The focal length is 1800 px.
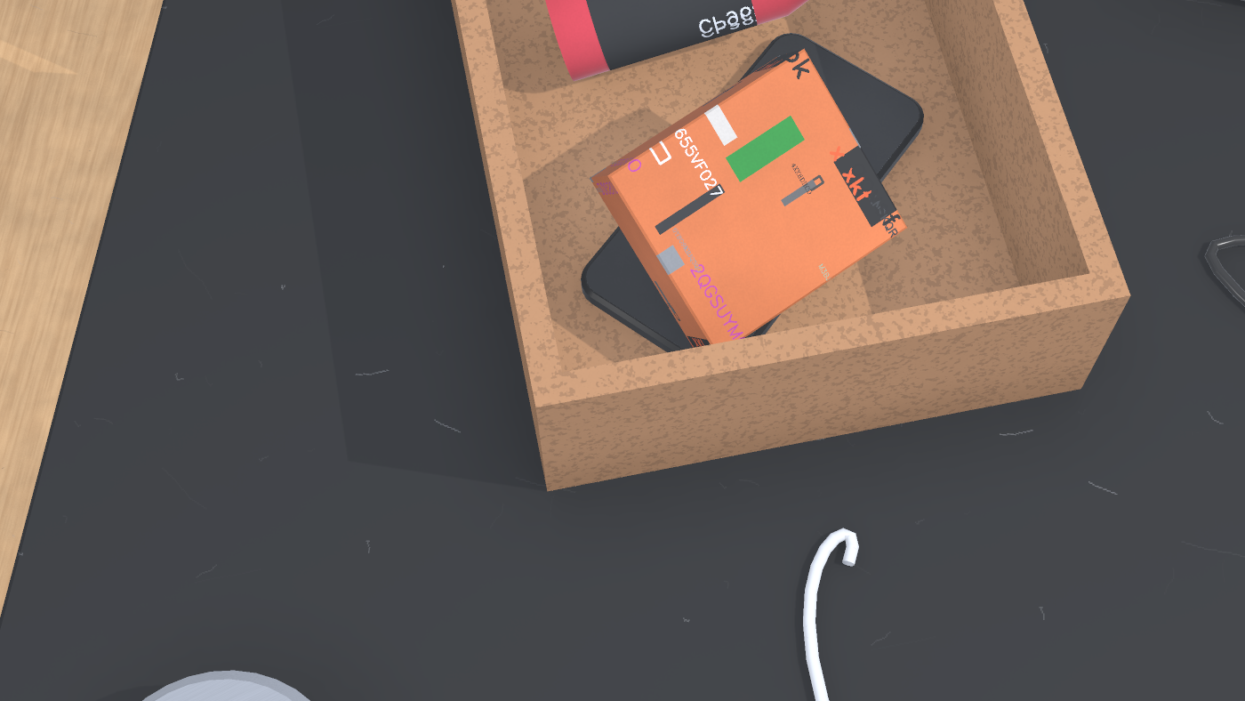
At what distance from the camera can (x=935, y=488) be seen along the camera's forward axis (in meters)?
0.647

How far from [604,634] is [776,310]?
0.423ft

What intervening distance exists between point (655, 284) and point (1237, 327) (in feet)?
0.720

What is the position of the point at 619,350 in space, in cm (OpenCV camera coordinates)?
(-0.1, 0.0, 66.8)

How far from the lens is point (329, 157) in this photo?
2.327 ft

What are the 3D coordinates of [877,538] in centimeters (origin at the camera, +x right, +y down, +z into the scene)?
(9.0, 6.7, 63.9)

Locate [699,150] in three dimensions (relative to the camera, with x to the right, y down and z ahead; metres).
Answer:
(0.027, -0.069, 0.625)

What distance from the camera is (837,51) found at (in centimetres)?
72.5

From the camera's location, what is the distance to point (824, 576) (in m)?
0.633

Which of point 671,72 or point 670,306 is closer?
point 670,306

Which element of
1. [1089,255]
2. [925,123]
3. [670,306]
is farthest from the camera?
[925,123]

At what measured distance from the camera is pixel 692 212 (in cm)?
62.6

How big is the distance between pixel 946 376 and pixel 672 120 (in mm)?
161

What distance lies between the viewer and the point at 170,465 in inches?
25.74

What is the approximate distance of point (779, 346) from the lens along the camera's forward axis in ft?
1.931

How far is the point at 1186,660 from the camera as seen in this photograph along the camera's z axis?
61.8 cm

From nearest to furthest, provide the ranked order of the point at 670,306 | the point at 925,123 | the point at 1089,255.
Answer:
the point at 1089,255, the point at 670,306, the point at 925,123

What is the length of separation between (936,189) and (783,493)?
14.0cm

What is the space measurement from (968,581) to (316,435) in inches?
9.47

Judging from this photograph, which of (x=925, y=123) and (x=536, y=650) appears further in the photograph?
(x=925, y=123)

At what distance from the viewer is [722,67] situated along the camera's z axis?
72.2 cm

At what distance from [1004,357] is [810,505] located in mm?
87
